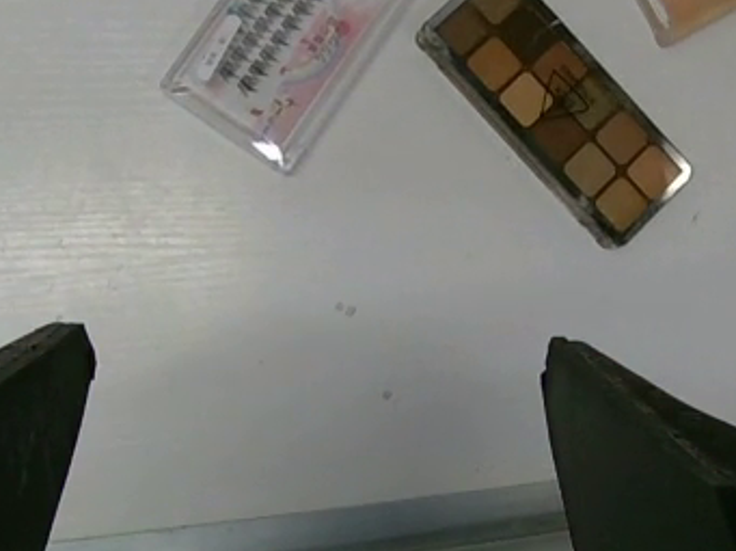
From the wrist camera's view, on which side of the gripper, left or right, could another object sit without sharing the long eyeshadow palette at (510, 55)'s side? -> left
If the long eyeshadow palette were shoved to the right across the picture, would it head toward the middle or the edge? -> the edge
